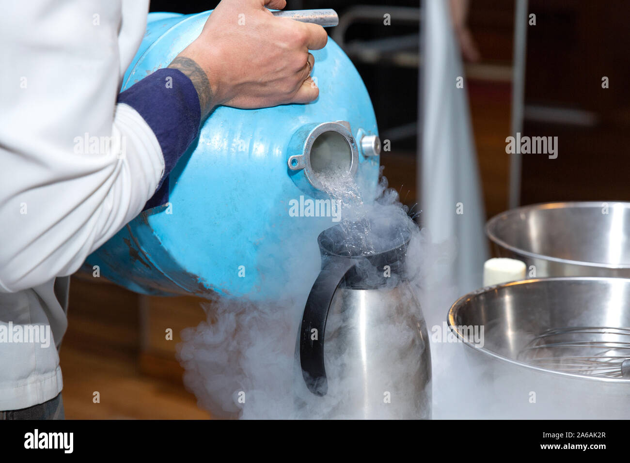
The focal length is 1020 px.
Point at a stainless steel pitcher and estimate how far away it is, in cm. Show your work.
Location: (364, 332)
Edges: (354, 230), (373, 417)
Apparent size = sqrt((373 - 354)^2 + (417 - 230)^2) = 188 px
Actual size ≈ 20.5 cm
Depth = focal length * actual size / apparent size = 1020 * 20.5 / 188 = 111.2 cm
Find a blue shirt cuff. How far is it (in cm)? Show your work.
Location: (167, 117)
Edges: (163, 69), (167, 201)
Apparent size = sqrt((167 - 163)^2 + (201 - 69)^2) = 132 px
Actual size ≈ 14.2 cm
Depth = focal length * actual size / apparent size = 1020 * 14.2 / 132 = 109.7 cm
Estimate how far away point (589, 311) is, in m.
1.26
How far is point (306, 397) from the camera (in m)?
1.13
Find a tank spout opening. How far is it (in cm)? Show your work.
Location: (326, 153)
Edges: (291, 170), (352, 134)
Apparent size = sqrt((352 - 291)^2 + (170 - 134)^2) = 71 px
Actual size ≈ 8.6 cm
Depth = focal length * actual size / apparent size = 1020 * 8.6 / 71 = 123.5 cm
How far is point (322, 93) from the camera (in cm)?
126.9
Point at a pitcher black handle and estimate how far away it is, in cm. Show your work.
Location: (319, 322)
Edges: (308, 389), (331, 257)
Apparent size = sqrt((331 - 308)^2 + (389 - 257)^2) = 134 px
Actual size ≈ 14.1 cm
Depth = focal length * actual size / apparent size = 1020 * 14.1 / 134 = 107.3 cm
